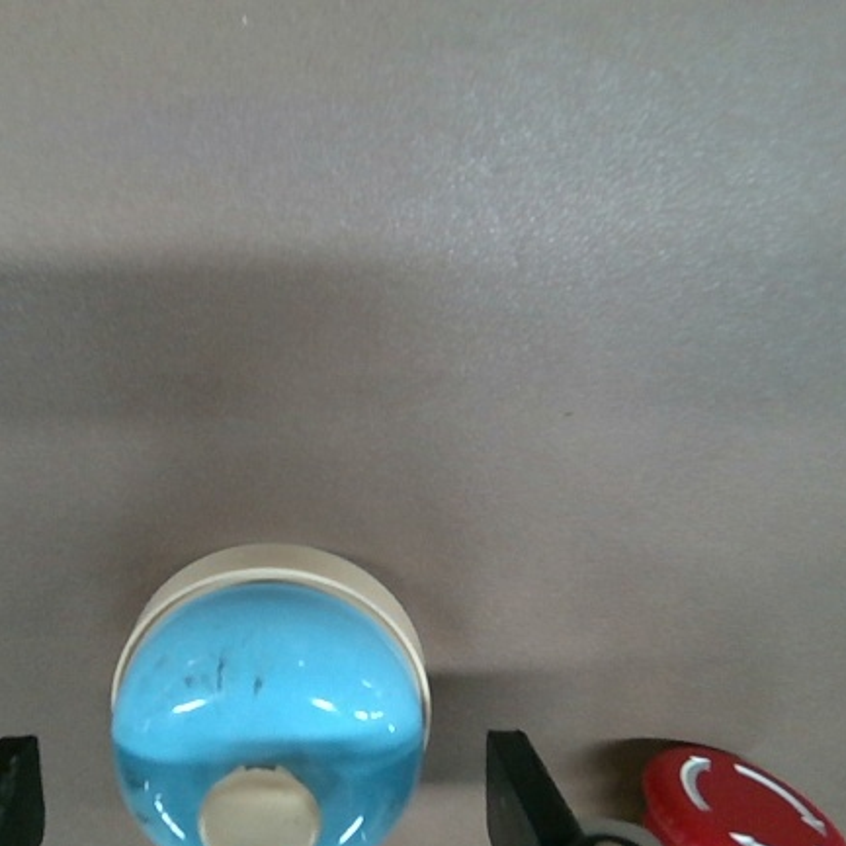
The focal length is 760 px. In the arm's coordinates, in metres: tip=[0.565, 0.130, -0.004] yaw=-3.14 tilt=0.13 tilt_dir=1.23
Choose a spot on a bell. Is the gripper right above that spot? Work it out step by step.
Bell: pixel (266, 733)
Spot straight below the gripper: (263, 747)
Error right in the picture ≈ 0.005 m
Error up in the picture ≈ 0.026 m
Picture right, in the arm's axes = (cos(yaw), sin(yaw)) = (cos(-3.14), sin(-3.14)) = (-1.000, -0.002)
Picture up, in the arm's axes = (-sin(yaw), cos(yaw)) = (0.002, -1.000)
Move = error right · picture right + error up · picture up = 0.005 · (-1.000, -0.002) + 0.026 · (0.002, -1.000) = (-0.005, -0.026) m
Goal = tip + move = (0.565, 0.130) + (-0.005, -0.026) = (0.560, 0.104) m
Length of the move = √((-0.005)² + (-0.026)²) = 0.026 m
Lined up (within 0.02 m)? 0.026 ≥ 0.02, so no
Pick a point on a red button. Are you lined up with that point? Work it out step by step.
Red button: pixel (739, 809)
Spot straight below the gripper: (263, 747)
Error right in the picture ≈ 0.094 m
Error up in the picture ≈ -0.001 m
Picture right, in the arm's axes = (cos(yaw), sin(yaw)) = (cos(-3.14), sin(-3.14)) = (-1.000, -0.002)
Picture up, in the arm's axes = (-sin(yaw), cos(yaw)) = (0.002, -1.000)
Move = error right · picture right + error up · picture up = 0.094 · (-1.000, -0.002) + (-0.001) · (0.002, -1.000) = (-0.094, 0.001) m
Goal = tip + move = (0.565, 0.130) + (-0.094, 0.001) = (0.471, 0.131) m
Length of the move = √((-0.094)² + 0.001²) = 0.094 m
Lined up (within 0.02 m)? 0.094 ≥ 0.02, so no
